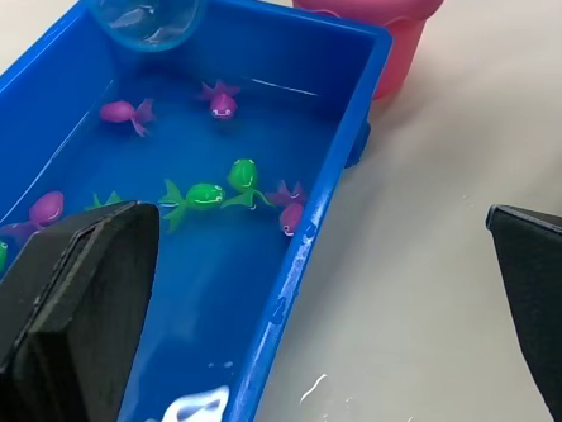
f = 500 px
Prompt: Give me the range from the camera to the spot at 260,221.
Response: Its depth is about 306 mm.

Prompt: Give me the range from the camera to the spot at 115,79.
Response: Its depth is about 354 mm.

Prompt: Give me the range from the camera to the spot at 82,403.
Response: Its depth is about 64 mm.

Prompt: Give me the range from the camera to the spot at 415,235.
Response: Its depth is about 318 mm.

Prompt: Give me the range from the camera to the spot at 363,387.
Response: Its depth is about 258 mm.

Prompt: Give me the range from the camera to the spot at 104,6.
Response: Its depth is about 327 mm.

